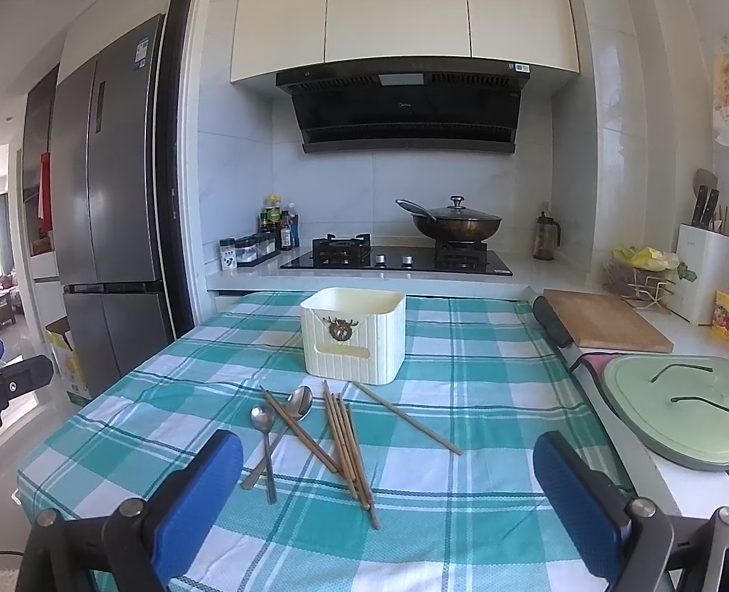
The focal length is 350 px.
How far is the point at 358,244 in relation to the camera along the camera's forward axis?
4.165 ft

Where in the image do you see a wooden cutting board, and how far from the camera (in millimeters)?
[605, 321], 590 millimeters

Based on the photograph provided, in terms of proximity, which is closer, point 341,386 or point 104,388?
point 341,386

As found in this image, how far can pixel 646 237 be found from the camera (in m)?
0.846

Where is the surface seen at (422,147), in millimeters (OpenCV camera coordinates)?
(240, -643, 1416)

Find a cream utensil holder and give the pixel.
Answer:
(354,335)

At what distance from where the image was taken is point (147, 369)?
0.623 meters

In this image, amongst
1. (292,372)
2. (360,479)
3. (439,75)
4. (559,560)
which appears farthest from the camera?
(439,75)

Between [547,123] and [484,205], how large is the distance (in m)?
0.496

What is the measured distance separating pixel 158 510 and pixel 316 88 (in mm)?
1412

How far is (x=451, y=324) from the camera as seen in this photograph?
0.807 metres

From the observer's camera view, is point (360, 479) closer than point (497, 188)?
Yes

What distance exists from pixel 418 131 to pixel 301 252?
695 mm

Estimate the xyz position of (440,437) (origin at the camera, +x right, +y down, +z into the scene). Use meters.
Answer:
(0.098, 0.184, 0.428)

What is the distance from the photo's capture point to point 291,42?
103.2cm

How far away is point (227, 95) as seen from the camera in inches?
43.92

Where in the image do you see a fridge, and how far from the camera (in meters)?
[111,206], 1.082 meters

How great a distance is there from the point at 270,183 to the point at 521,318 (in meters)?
1.254

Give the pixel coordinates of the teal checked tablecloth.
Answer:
(450, 562)

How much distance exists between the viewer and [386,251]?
4.640 ft

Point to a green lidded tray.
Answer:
(703,410)

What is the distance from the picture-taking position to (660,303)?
0.720 m

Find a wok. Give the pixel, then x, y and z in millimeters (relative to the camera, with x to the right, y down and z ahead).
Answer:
[456,226], at (294, -228, 1102)
